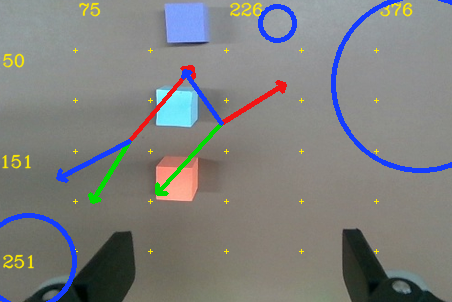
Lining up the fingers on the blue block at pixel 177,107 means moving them 4.8 in left and 0.4 in up.
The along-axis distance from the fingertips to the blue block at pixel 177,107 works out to 16.4 in.
